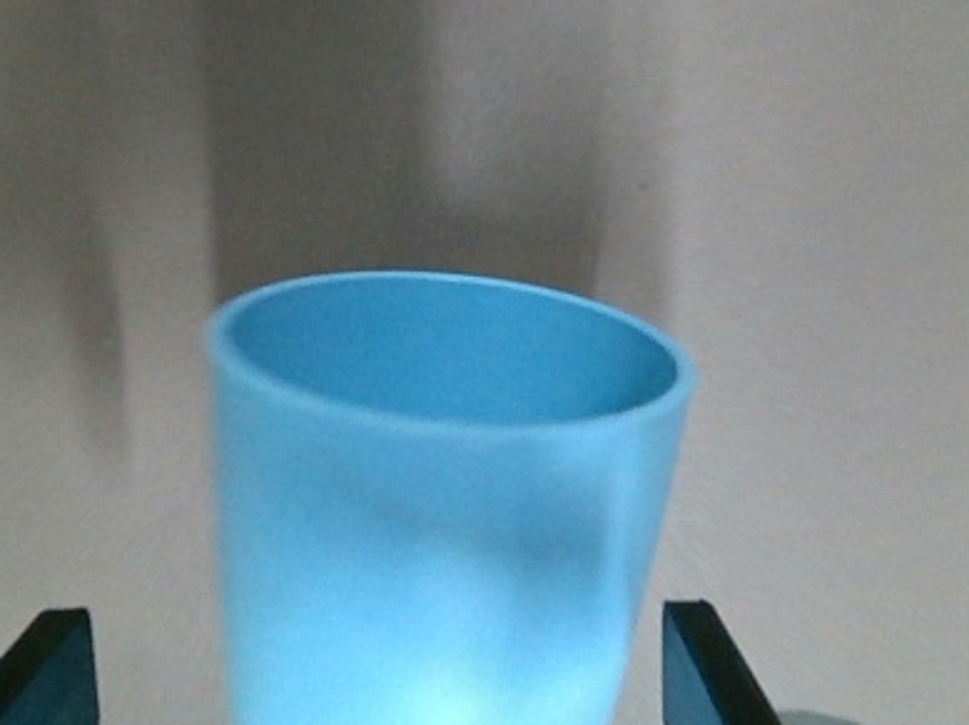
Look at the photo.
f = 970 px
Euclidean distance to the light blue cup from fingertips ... 48 millimetres.
